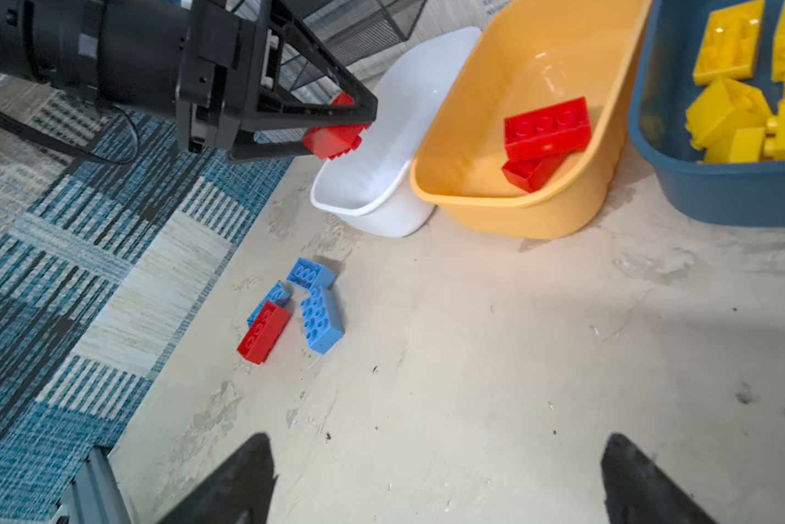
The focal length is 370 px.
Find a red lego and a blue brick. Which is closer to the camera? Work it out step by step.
Red lego: at (552, 130), depth ≈ 28.5 cm
Blue brick: at (321, 315), depth ≈ 38.0 cm
Compare the depths: 28.5 < 38.0
Closer: red lego
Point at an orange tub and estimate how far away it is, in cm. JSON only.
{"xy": [559, 44], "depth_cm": 38.9}
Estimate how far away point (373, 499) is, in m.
0.266
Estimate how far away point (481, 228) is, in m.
0.307
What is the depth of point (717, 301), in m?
0.207
